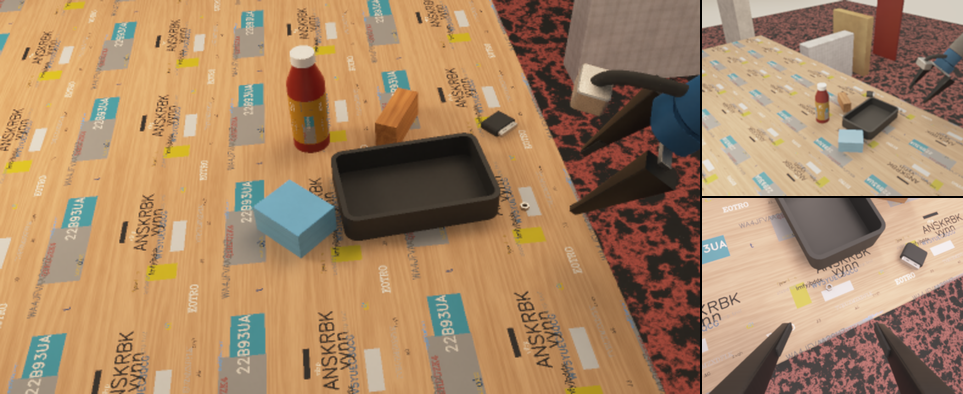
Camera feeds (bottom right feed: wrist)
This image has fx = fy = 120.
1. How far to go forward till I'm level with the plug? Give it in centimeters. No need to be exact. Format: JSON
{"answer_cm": 11}
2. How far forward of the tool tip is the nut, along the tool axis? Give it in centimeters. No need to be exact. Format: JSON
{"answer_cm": 7}
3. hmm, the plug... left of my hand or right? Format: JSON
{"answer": "right"}
